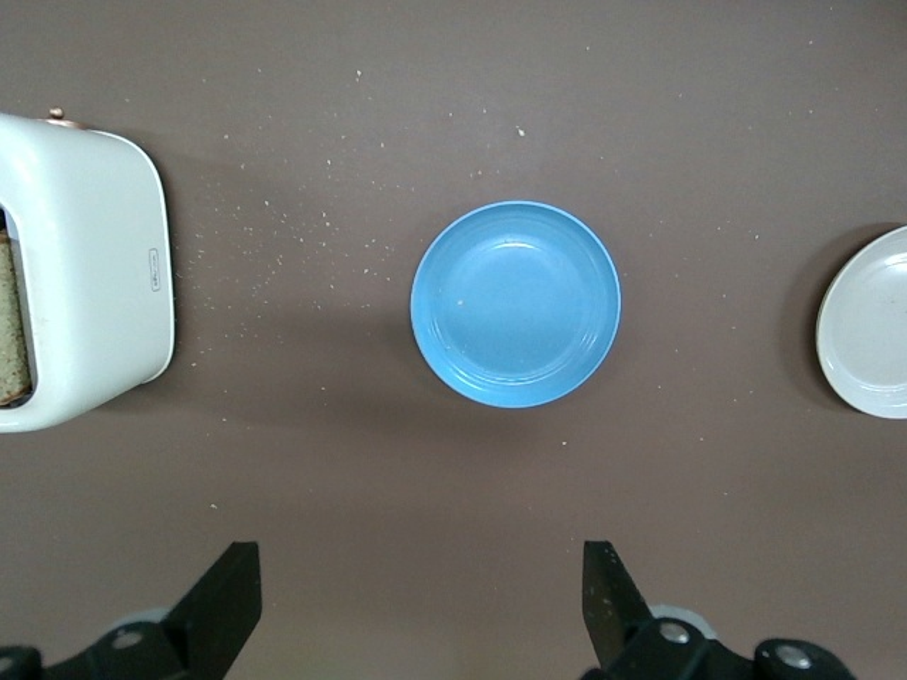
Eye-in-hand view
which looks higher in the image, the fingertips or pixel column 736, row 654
The fingertips are higher in the image.
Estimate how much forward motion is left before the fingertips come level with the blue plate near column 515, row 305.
It's 37.9 centimetres.
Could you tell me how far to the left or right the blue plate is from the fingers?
6.5 centimetres to the right.
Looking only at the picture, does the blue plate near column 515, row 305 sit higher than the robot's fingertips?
Yes.
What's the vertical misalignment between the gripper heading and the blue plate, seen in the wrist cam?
Jog 6.9 centimetres up.
